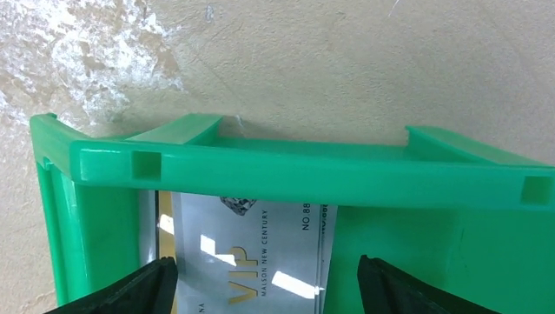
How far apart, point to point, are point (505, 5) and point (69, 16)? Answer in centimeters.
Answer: 17.3 centimeters
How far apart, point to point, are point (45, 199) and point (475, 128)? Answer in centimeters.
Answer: 17.3 centimeters
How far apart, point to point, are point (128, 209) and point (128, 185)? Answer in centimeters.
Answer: 7.1 centimeters
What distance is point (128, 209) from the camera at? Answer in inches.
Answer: 5.9 inches
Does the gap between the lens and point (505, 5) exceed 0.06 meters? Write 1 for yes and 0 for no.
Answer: 1
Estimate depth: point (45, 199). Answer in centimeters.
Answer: 13.2 centimeters
